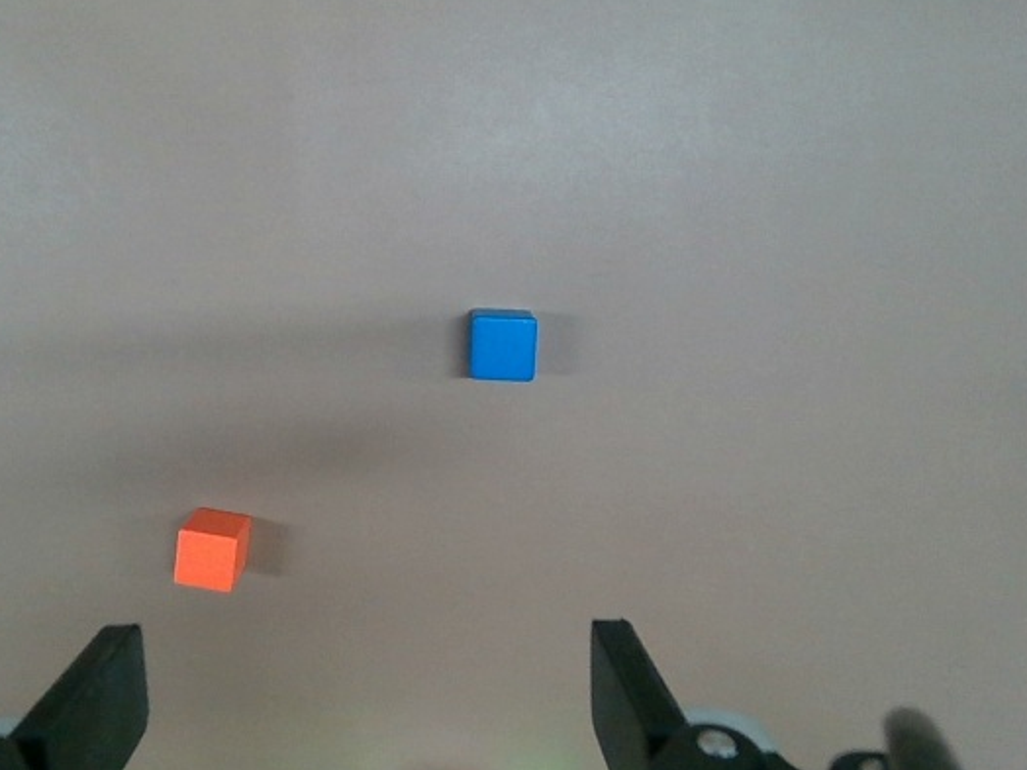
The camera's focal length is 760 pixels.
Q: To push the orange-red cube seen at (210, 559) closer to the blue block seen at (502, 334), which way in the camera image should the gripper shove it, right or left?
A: right
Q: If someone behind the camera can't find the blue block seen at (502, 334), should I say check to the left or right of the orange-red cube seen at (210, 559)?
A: right
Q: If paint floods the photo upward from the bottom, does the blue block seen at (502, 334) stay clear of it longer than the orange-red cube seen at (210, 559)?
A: yes
